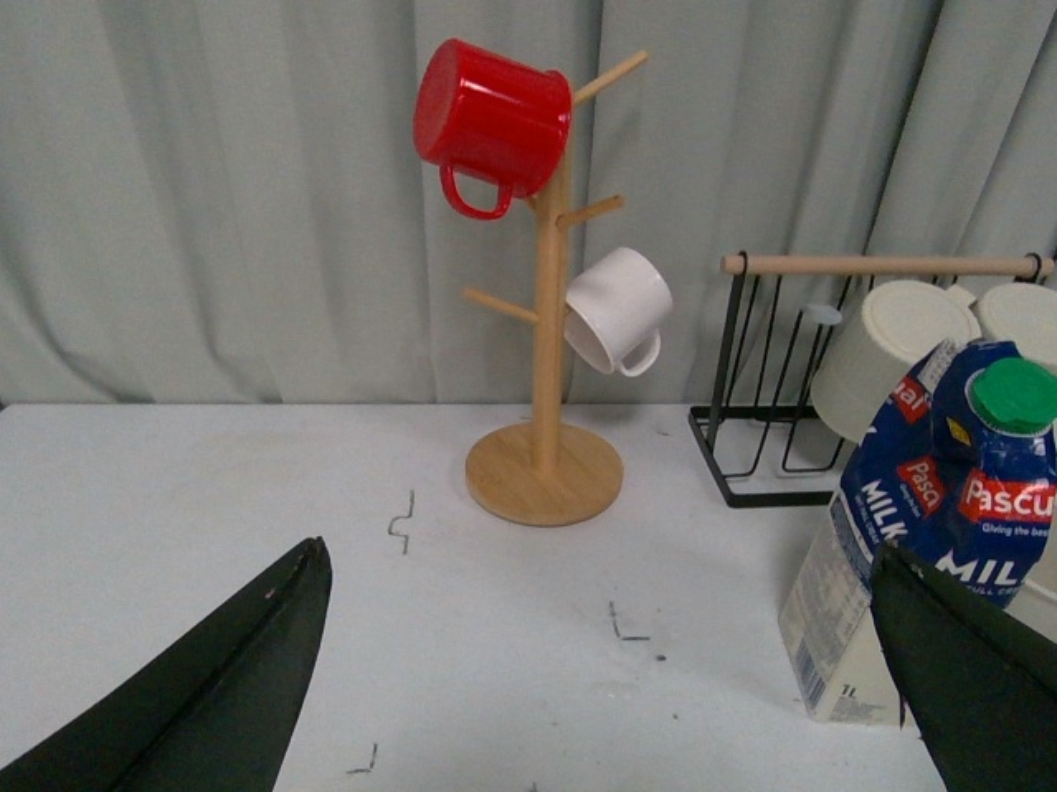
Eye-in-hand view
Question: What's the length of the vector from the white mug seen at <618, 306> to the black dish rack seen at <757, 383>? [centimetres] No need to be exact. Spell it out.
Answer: Twenty-one centimetres.

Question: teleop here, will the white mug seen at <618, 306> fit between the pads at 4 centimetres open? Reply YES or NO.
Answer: NO.

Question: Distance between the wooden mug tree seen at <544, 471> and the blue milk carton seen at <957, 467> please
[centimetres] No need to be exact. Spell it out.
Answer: Twenty-nine centimetres.

